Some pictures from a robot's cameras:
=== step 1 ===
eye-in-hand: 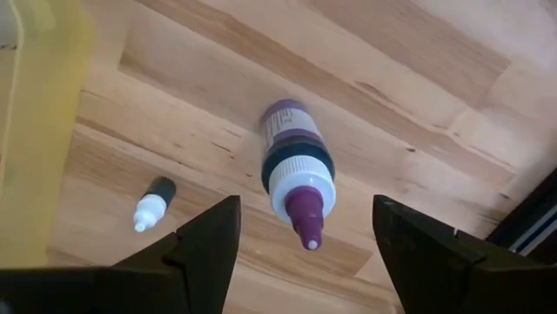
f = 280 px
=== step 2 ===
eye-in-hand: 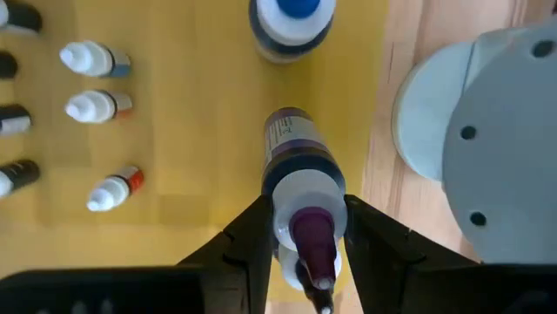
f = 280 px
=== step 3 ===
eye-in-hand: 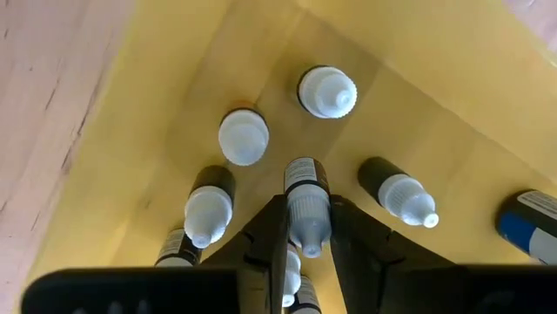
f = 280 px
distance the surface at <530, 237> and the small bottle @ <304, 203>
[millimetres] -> I get 136 millimetres.
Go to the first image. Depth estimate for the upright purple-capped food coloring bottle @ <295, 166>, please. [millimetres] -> That's 111 millimetres.
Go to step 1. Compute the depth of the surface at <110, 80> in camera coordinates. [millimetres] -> The camera is 177 millimetres from the surface at <110, 80>.
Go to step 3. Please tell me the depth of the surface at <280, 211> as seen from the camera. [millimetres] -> It's roughly 88 millimetres from the lens.
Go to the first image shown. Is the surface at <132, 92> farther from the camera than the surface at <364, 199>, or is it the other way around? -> The surface at <364, 199> is the more distant one.
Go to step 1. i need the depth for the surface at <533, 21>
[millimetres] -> Looks like 181 millimetres.
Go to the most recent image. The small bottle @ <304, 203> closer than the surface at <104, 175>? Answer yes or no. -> yes
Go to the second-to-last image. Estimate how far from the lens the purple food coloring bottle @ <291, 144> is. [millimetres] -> That's 123 millimetres.
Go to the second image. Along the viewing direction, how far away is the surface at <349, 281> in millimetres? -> That's 243 millimetres.
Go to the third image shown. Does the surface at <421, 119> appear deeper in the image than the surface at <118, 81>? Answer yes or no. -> yes
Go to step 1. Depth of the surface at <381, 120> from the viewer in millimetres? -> It's about 204 millimetres away.
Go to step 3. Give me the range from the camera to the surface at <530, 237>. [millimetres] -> 149 millimetres or so.
